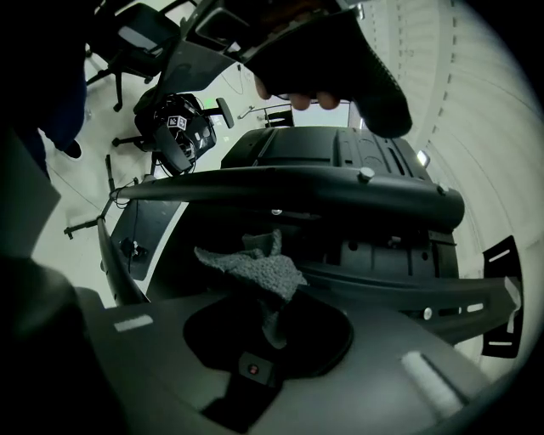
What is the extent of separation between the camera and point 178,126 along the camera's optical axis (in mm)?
494

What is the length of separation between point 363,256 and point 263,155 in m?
0.385

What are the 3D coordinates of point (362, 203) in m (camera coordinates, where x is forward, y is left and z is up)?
(0.113, -0.090, 0.013)

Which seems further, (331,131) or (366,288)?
(331,131)

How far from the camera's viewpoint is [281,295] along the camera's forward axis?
75 mm

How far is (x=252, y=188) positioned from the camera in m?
0.136

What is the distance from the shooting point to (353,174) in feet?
0.371

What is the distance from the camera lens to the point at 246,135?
45.0 cm

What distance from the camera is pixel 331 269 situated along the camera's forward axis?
121 mm

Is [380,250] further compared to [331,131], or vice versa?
[331,131]

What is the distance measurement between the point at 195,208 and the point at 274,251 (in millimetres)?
250

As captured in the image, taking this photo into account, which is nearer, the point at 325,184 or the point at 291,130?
the point at 325,184

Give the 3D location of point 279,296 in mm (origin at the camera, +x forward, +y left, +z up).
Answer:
(76, -4, -52)

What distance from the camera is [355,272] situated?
0.384 feet

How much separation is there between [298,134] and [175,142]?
0.529 meters

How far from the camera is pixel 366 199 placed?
111mm

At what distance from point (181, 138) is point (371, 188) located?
858mm

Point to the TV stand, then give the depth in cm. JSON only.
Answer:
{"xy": [298, 191], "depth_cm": 12.2}
